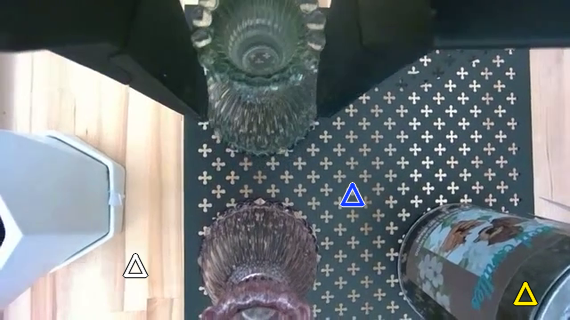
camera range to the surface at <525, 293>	0.093 m
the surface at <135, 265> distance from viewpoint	0.297 m
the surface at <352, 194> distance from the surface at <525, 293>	0.093 m
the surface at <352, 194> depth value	0.176 m
